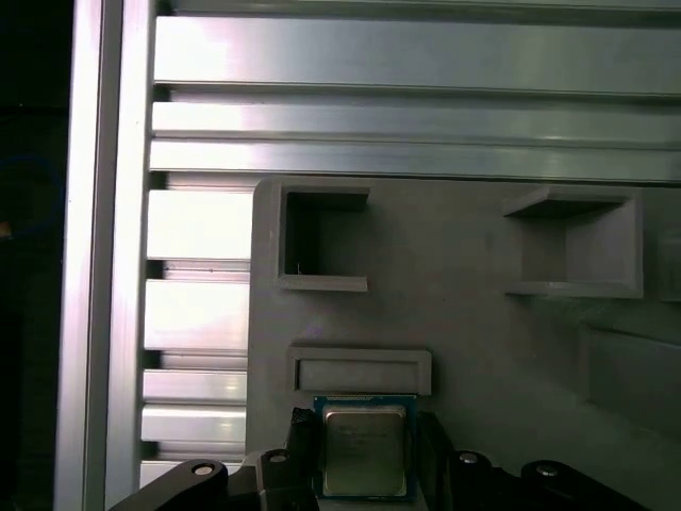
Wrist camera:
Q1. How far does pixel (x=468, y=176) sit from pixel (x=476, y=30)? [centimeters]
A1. In the real scene, pixel (x=476, y=30) and pixel (x=468, y=176) are separated by 6.7 centimeters, point to point.

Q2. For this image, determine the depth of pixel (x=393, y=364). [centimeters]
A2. Pixel (x=393, y=364) lies at roughly 16.9 centimeters from the camera.

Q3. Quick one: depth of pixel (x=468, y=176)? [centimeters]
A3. From the viewpoint of this photo, pixel (x=468, y=176) is 18.8 centimeters away.

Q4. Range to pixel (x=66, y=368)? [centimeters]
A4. Relative to the camera, pixel (x=66, y=368) sits at a depth of 18.4 centimeters.

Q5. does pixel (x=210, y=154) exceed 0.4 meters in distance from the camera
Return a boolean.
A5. False

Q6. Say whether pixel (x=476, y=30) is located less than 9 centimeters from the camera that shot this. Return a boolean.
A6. False

